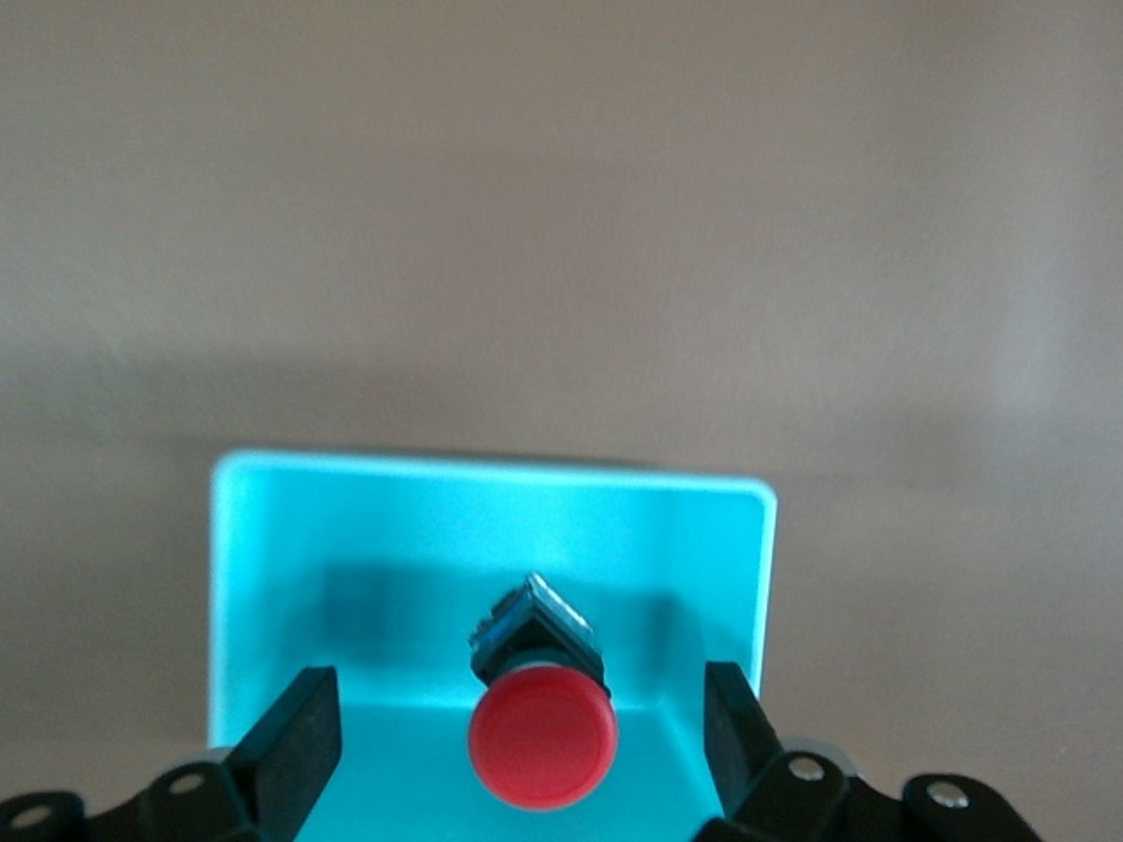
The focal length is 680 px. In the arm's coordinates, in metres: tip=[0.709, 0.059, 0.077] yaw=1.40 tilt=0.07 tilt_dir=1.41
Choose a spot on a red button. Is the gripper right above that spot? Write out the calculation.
Red button: pixel (544, 732)
Spot straight below the gripper: (524, 658)
Gap right in the picture: about 0.005 m
Gap up in the picture: about -0.015 m
Picture right, in the arm's axes = (cos(yaw), sin(yaw)) = (cos(1.40), sin(1.40)) = (0.170, 0.985)
Picture up, in the arm's axes = (-sin(yaw), cos(yaw)) = (-0.985, 0.170)
Move = gap right * picture right + gap up * picture up = 0.005 * (0.170, 0.985) + (-0.015) * (-0.985, 0.170) = (0.016, 0.002) m
Goal = tip + move = (0.709, 0.059) + (0.016, 0.002) = (0.725, 0.061) m
Distance to move = sqrt(0.016^2 + 0.002^2) = 0.016 m
Lined up (within 0.02 m)? 0.016 < 0.02, so yes
